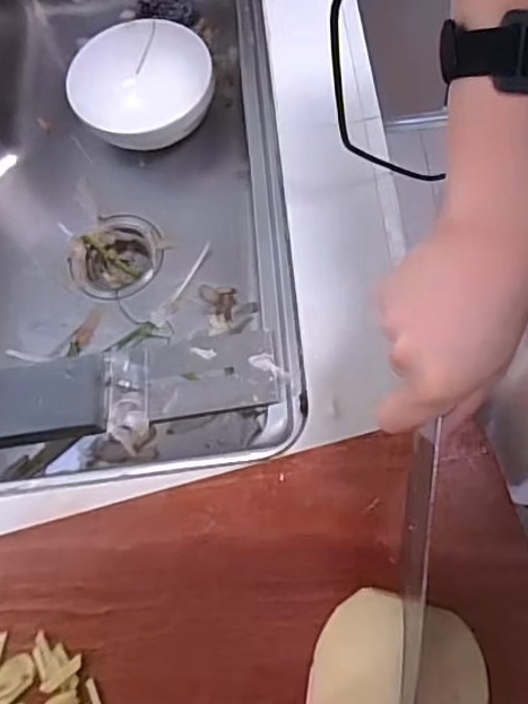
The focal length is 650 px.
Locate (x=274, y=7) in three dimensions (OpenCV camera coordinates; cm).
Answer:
(1.0, -34.3, 58.9)

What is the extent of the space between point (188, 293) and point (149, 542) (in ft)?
1.25

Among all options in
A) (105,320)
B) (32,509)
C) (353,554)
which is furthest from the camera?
(105,320)

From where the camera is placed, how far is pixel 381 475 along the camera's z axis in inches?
16.20

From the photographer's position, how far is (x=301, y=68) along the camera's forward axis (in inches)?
21.57

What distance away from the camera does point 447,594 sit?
39.6 centimetres

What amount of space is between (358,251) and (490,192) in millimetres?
222

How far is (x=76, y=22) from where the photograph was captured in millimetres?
914

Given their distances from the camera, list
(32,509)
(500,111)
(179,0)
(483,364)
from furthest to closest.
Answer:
(179,0)
(32,509)
(483,364)
(500,111)

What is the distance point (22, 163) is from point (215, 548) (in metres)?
0.63

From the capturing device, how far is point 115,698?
1.319 feet

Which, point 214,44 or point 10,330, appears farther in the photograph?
point 214,44

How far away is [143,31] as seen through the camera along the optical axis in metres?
0.79

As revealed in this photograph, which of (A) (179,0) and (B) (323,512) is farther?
(A) (179,0)

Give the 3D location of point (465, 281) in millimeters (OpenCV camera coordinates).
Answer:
(93, -34, 289)

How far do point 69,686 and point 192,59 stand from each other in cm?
65.3

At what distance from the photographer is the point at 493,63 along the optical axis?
0.856 ft

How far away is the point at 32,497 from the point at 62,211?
472 mm

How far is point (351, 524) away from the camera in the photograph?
0.41 metres

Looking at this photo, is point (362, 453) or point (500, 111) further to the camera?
point (362, 453)

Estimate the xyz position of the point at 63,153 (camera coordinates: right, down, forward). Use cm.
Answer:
(-25.8, -26.7, 83.6)

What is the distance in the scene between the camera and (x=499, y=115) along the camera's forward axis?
26.8 centimetres

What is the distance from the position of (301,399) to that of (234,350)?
6.8 cm
